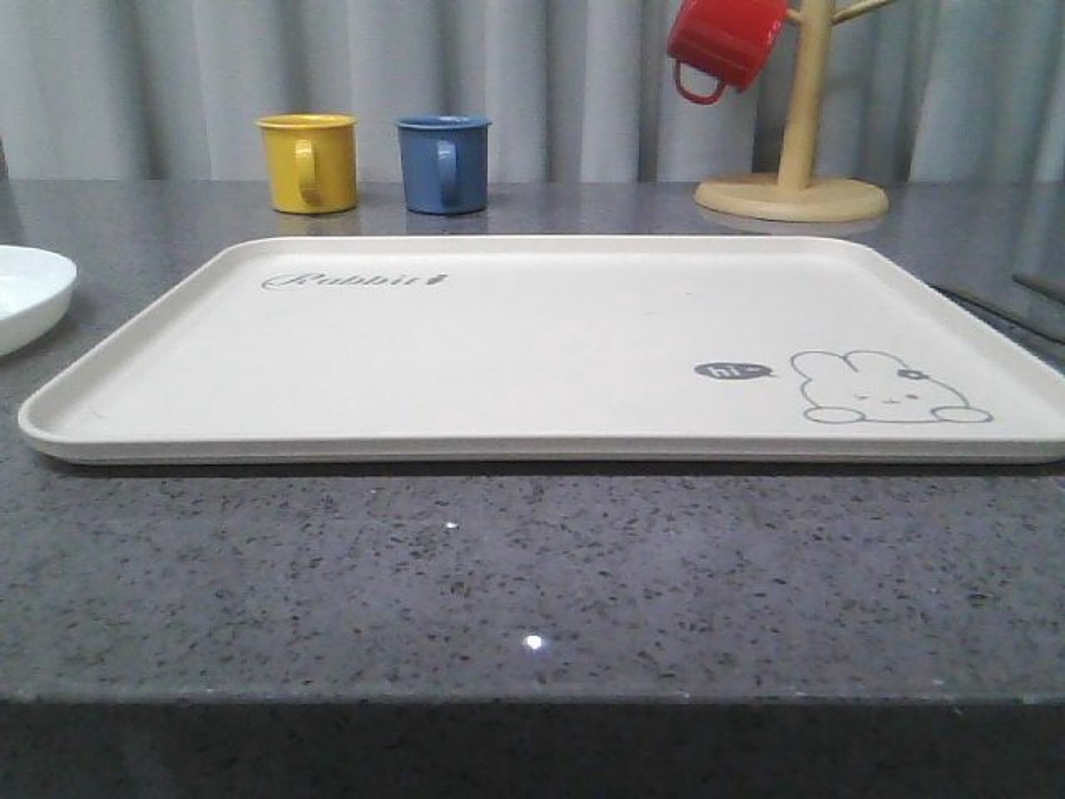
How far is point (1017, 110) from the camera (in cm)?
81.2
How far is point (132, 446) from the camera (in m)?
0.264
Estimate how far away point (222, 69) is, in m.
0.733
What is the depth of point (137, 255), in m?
0.810
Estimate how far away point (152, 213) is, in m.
0.804
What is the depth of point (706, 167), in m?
0.768
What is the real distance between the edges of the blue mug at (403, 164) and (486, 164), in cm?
6.4
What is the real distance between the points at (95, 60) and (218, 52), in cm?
11.6
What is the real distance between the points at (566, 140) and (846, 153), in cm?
26.7
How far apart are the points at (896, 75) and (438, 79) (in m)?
0.439
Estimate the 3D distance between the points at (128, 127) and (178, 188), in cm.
8.9
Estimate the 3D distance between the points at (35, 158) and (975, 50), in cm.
86.9
